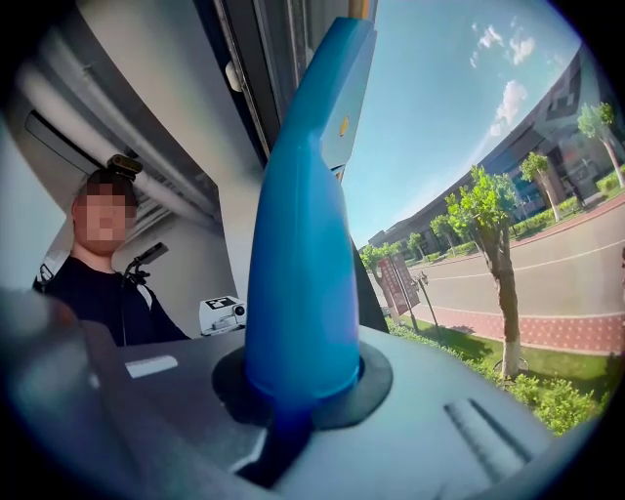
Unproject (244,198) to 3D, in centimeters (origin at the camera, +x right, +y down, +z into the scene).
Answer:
(-29.6, -21.6, 61.0)

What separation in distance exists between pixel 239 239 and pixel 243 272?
137mm

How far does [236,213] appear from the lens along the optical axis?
1.950ft

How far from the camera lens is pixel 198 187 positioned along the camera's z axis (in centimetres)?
78.3

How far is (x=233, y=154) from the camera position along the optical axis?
1.713 ft

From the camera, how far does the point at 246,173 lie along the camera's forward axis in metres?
0.641

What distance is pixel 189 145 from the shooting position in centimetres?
38.5

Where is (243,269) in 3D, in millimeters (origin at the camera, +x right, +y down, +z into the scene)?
(-261, 86, 540)

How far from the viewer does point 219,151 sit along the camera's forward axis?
0.477m

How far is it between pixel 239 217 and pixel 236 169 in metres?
0.239

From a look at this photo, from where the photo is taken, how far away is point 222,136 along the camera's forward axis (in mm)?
423

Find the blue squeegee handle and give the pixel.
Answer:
(304, 244)

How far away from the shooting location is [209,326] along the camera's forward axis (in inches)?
7.83
